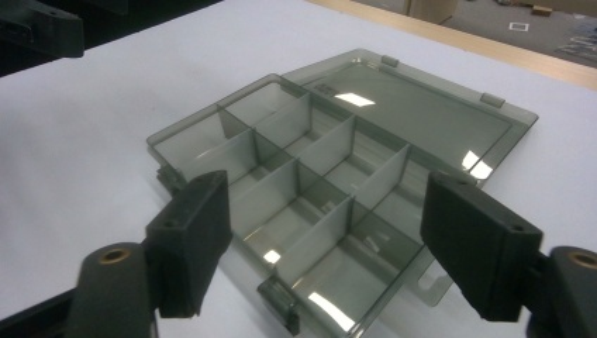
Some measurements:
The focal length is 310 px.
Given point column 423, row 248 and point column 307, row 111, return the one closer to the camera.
Point column 423, row 248 is closer to the camera.
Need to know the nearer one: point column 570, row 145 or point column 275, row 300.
Point column 275, row 300 sits closer.
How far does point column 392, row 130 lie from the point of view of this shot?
About 28.1 centimetres from the camera.
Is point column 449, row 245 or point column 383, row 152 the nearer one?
Point column 449, row 245 sits closer.
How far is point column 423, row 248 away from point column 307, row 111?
Looks like 15.3 centimetres.
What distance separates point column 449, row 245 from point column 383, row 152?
Close to 18.2 centimetres.
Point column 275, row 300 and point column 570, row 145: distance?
Looks like 27.9 centimetres.
